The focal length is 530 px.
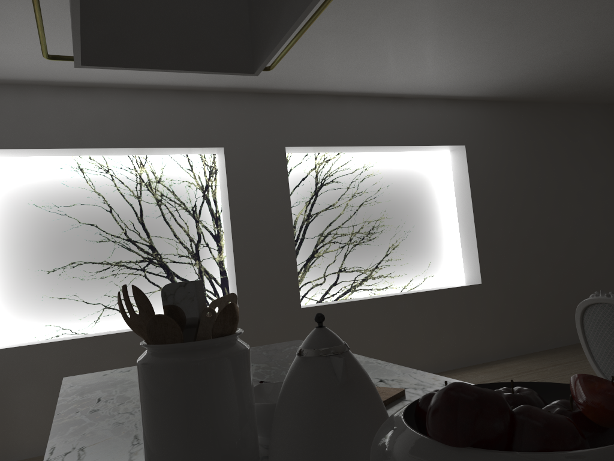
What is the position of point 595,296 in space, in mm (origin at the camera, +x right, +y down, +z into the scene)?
(1015, 231, 1873)

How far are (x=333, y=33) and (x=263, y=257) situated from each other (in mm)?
1677

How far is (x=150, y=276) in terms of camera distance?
4079mm

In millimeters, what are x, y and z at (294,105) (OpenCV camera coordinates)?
(-102, -989, 4225)

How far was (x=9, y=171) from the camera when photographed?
12.4ft

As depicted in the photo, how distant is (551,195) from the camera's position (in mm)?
5195

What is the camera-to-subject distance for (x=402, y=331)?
4.41 meters

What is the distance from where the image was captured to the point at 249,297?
155 inches

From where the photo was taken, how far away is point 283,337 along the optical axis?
4.01 m

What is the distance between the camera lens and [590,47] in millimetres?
3850

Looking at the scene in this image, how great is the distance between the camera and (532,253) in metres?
5.03

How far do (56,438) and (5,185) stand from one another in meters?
3.21

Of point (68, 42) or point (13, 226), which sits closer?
point (68, 42)

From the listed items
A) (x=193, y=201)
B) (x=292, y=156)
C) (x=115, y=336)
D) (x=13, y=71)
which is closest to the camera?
(x=13, y=71)

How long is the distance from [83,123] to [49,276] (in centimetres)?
112

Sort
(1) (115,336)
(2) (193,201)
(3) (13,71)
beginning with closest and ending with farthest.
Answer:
(3) (13,71) < (1) (115,336) < (2) (193,201)

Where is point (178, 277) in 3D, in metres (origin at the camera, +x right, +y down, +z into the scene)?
(-1.00, 0.36, 4.16)

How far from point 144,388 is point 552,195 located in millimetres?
5186

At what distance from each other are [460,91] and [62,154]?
325cm

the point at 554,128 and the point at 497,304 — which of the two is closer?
the point at 497,304

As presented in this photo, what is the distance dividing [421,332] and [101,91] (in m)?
3.11

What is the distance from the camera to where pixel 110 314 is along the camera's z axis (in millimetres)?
3939

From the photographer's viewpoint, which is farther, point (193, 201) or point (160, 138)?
point (193, 201)
